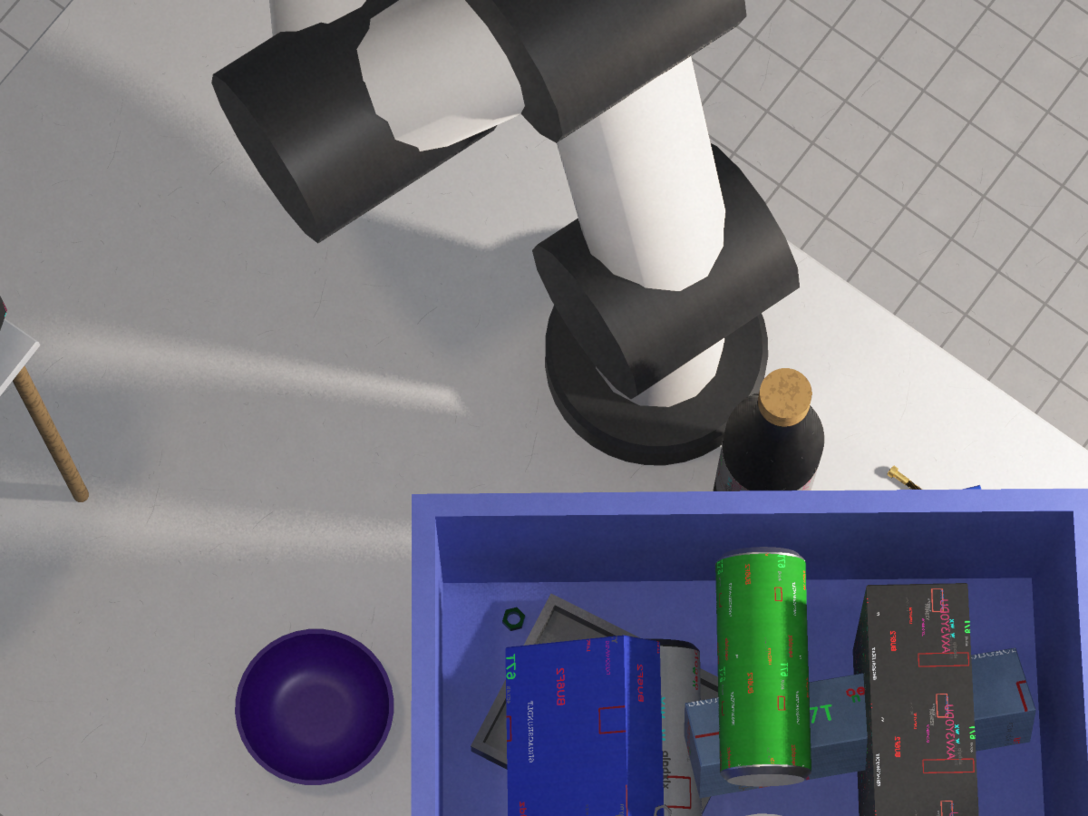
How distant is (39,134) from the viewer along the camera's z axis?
7.067ft

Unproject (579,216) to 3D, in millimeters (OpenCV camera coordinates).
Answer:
(20, -109, 1854)

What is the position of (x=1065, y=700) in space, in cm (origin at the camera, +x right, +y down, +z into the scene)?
(31.0, 17.4, 194.0)

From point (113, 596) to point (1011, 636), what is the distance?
56.7 cm

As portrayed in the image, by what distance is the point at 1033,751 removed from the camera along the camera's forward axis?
203.5cm

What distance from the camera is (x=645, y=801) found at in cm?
191.1

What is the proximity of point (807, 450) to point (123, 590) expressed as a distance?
1.486 feet

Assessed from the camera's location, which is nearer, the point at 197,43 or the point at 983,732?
the point at 983,732

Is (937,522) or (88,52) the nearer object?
(937,522)

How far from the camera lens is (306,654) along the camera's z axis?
204.2 cm

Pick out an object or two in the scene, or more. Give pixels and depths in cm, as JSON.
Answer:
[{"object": "bolt", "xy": [902, 478], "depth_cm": 208.2}, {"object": "bottle", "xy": [772, 438], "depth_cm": 190.0}]

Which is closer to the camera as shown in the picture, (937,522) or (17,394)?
(937,522)

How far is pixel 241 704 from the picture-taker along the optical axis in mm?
2018

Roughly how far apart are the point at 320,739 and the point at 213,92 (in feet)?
1.45

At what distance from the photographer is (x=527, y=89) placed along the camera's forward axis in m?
1.70

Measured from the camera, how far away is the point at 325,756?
6.665 feet

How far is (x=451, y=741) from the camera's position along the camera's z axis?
2.04 m

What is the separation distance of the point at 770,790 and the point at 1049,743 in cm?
17.4
